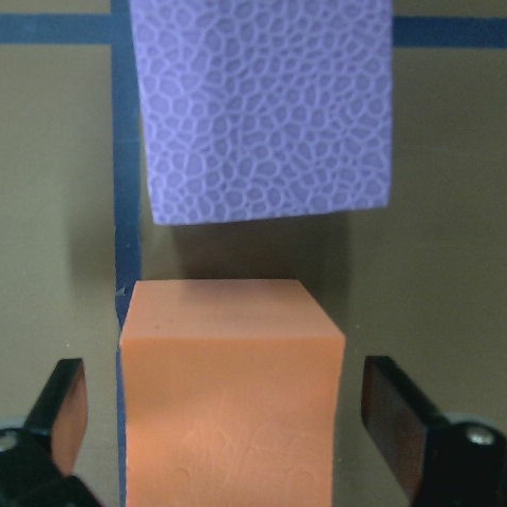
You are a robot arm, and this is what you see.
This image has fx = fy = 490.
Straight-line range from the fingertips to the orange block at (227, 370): 26 mm.
